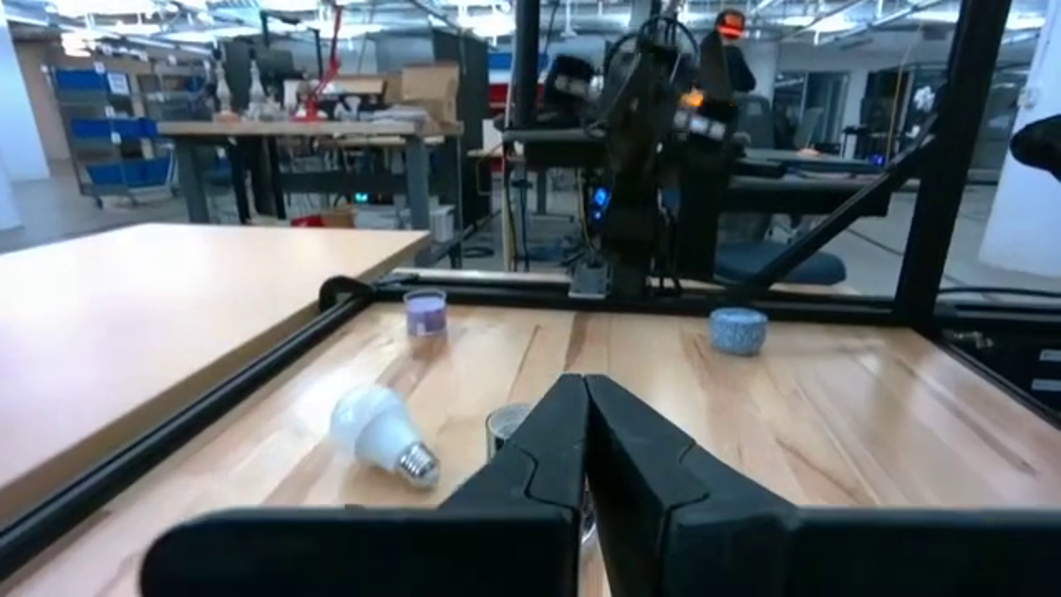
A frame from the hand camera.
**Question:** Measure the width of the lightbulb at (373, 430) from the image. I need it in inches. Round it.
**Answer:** 2 in.

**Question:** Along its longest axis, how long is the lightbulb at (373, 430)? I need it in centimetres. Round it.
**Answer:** 8 cm.

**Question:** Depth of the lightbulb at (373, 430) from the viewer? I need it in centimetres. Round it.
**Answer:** 37 cm.

